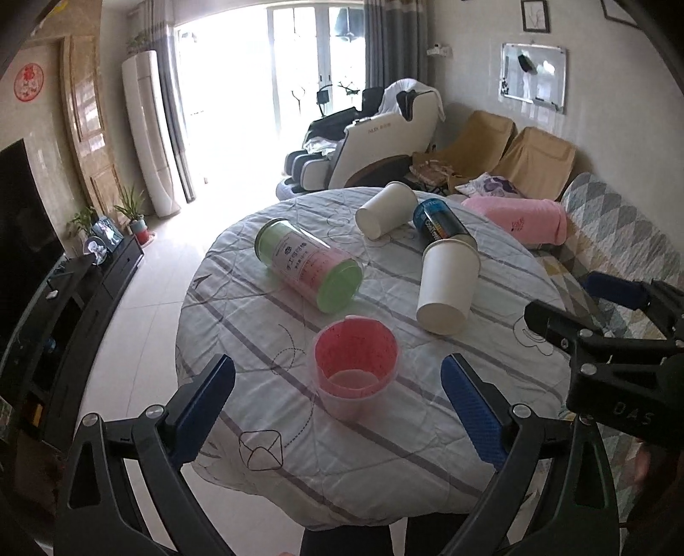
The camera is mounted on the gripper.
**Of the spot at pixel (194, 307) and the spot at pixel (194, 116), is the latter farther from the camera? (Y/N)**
Y

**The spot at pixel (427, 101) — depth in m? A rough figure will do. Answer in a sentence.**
The scene depth at the spot at pixel (427, 101) is 1.6 meters.

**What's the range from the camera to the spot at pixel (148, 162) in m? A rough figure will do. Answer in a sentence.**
Along the camera's viewing axis, the spot at pixel (148, 162) is 1.8 meters out.

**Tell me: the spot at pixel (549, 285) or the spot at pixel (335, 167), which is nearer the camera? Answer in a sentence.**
Comparing the spot at pixel (549, 285) and the spot at pixel (335, 167), the smaller distance from the camera belongs to the spot at pixel (549, 285).

